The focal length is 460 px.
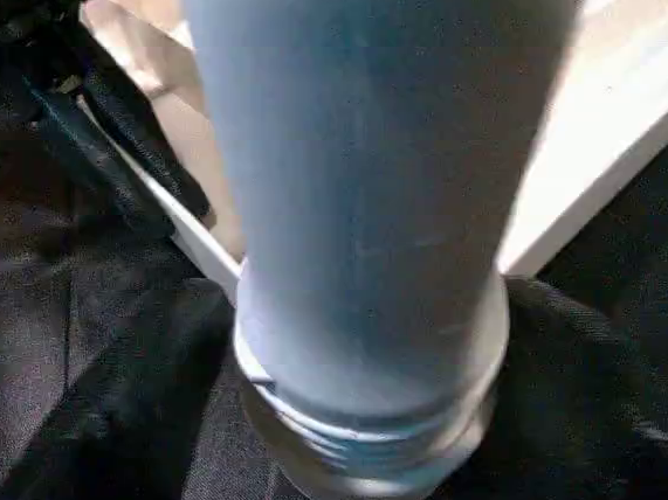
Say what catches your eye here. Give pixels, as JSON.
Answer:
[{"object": "leg", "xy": [356, 205]}]

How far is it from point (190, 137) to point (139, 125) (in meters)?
0.05

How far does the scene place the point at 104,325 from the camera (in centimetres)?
18.2

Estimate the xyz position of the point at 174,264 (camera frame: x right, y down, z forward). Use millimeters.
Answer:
(-69, 7, 199)

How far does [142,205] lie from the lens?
18.0cm

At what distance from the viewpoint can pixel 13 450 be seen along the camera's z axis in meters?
0.15

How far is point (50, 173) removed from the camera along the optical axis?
24.0 cm

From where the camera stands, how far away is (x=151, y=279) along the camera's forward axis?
0.639ft

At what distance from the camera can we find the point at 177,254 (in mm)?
202

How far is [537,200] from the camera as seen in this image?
201 millimetres

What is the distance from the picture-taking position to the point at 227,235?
200mm

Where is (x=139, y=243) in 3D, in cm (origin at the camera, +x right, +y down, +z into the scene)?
(-8.8, -0.3, 20.7)
